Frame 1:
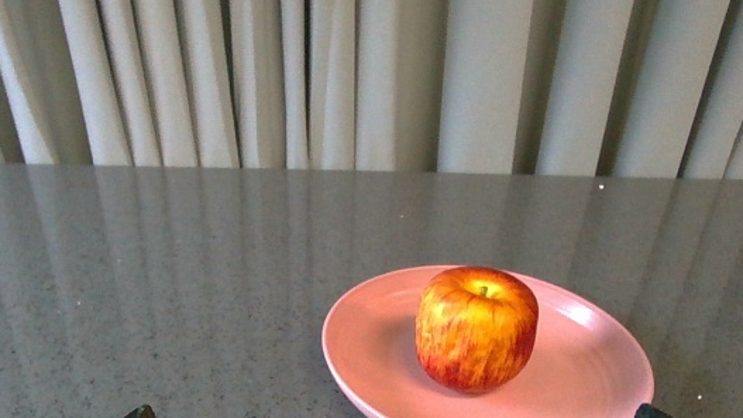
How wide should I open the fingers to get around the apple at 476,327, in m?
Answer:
0.066
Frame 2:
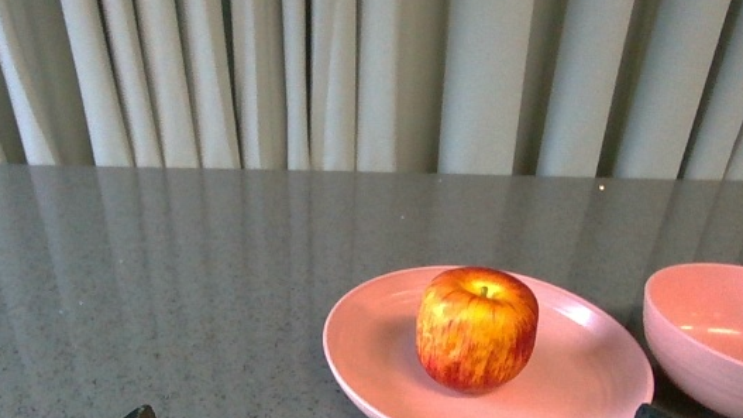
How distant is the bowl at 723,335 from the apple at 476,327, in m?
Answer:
0.209
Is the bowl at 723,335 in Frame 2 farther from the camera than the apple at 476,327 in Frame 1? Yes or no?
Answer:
Yes.
